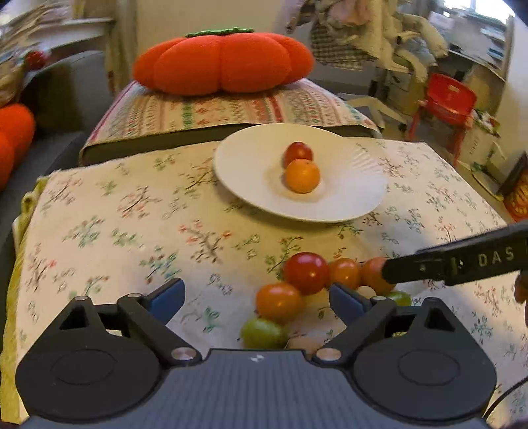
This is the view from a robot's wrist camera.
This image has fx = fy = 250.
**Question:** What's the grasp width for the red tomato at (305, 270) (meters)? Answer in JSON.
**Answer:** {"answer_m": 0.039}

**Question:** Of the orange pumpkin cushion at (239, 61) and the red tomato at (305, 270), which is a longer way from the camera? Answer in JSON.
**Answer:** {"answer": "orange pumpkin cushion"}

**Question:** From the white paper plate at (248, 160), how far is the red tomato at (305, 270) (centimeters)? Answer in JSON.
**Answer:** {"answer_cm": 17.3}

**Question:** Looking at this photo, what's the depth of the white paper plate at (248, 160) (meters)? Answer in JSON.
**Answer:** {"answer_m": 0.310}

